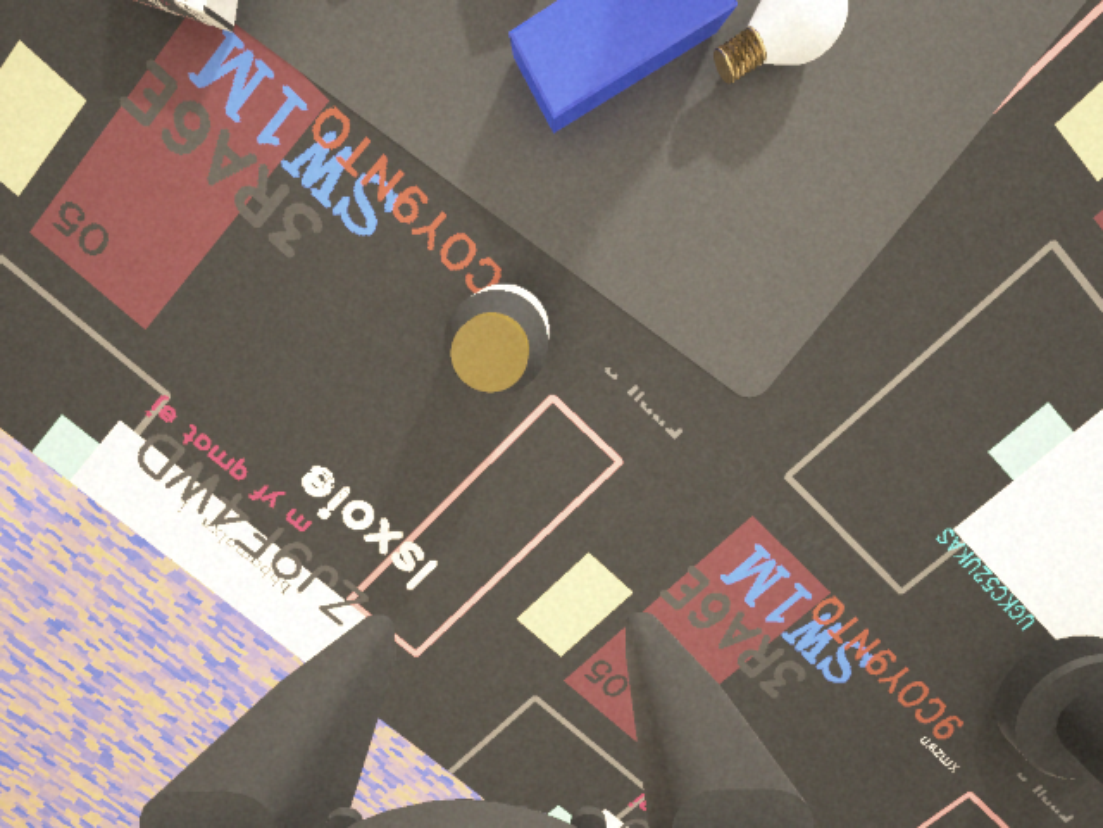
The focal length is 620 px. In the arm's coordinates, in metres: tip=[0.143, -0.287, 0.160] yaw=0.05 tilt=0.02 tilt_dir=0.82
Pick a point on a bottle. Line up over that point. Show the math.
Bottle: pixel (497, 338)
Going straight down, the gripper lands at: (532, 429)
Offset right in the picture ≈ -0.009 m
Offset up in the picture ≈ 0.064 m
Picture right, in the arm's axes = (cos(yaw), sin(yaw)) = (cos(0.05), sin(0.05)) = (0.999, 0.050)
Picture up, in the arm's axes = (-sin(yaw), cos(yaw)) = (-0.050, 0.999)
Move = offset right × picture right + offset up × picture up = -0.009 × (0.999, 0.050) + 0.064 × (-0.050, 0.999) = (-0.012, 0.063) m
Target = tip + move = (0.143, -0.287) + (-0.012, 0.063) = (0.131, -0.224) m
Length of the move = √((-0.012)² + 0.063²) = 0.064 m
Lined up before moving (within 0.02 m)? 0.064 ≥ 0.02, so no
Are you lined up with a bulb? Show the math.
Bulb: pixel (781, 35)
Going straight down, the gripper lands at: (532, 429)
Offset right in the picture ≈ 0.112 m
Offset up in the picture ≈ 0.184 m
Picture right, in the arm's axes = (cos(yaw), sin(yaw)) = (cos(0.05), sin(0.05)) = (0.999, 0.050)
Picture up, in the arm's axes = (-sin(yaw), cos(yaw)) = (-0.050, 0.999)
Move = offset right × picture right + offset up × picture up = 0.112 × (0.999, 0.050) + 0.184 × (-0.050, 0.999) = (0.103, 0.189) m
Target = tip + move = (0.143, -0.287) + (0.103, 0.189) = (0.246, -0.098) m
Length of the move = √(0.103² + 0.189²) = 0.215 m
Lined up (within 0.02 m)? 0.215 ≥ 0.02, so no
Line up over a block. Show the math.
Block: pixel (605, 47)
Going straight down, the gripper lands at: (532, 429)
Offset right in the picture ≈ 0.037 m
Offset up in the picture ≈ 0.178 m
Picture right, in the arm's axes = (cos(yaw), sin(yaw)) = (cos(0.05), sin(0.05)) = (0.999, 0.050)
Picture up, in the arm's axes = (-sin(yaw), cos(yaw)) = (-0.050, 0.999)
Move = offset right × picture right + offset up × picture up = 0.037 × (0.999, 0.050) + 0.178 × (-0.050, 0.999) = (0.028, 0.180) m
Target = tip + move = (0.143, -0.287) + (0.028, 0.180) = (0.171, -0.107) m
Length of the move = √(0.028² + 0.180²) = 0.182 m
Lined up before moving (within 0.02 m)? 0.182 ≥ 0.02, so no
